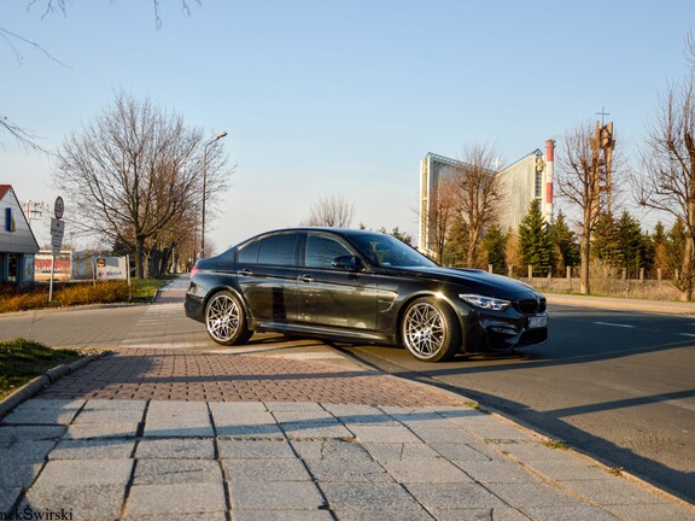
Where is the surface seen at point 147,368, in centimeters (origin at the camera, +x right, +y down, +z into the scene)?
(-202, 109, 704)

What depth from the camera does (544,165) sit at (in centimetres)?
7458

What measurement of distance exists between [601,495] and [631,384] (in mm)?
4141

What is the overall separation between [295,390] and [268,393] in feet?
1.08

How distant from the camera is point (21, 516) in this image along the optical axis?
2.84 metres

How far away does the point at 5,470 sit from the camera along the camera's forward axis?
334 cm

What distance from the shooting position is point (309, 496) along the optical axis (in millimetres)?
3214

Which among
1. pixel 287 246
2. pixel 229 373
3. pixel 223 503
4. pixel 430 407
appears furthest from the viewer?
pixel 287 246

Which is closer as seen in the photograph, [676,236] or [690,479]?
[690,479]

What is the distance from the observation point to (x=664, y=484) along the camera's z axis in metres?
3.99

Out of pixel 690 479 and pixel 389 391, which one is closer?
pixel 690 479

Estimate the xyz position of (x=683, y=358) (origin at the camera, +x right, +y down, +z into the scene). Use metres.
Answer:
(4.43, 1.30, 9.06)

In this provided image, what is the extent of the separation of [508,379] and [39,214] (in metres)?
78.9

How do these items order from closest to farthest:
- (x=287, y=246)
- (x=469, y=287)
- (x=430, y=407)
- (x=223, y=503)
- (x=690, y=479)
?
(x=223, y=503) → (x=690, y=479) → (x=430, y=407) → (x=469, y=287) → (x=287, y=246)

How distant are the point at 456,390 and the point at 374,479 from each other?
11.2 feet

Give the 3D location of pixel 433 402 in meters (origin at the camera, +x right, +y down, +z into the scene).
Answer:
(0.71, 1.16, 5.67)

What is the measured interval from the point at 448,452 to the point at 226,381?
2783 millimetres

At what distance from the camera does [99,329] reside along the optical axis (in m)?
12.8

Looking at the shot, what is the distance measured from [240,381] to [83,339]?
222 inches

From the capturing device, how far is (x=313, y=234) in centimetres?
982

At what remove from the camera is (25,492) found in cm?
309

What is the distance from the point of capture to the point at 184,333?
1187cm

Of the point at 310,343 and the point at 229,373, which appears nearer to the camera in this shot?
the point at 229,373
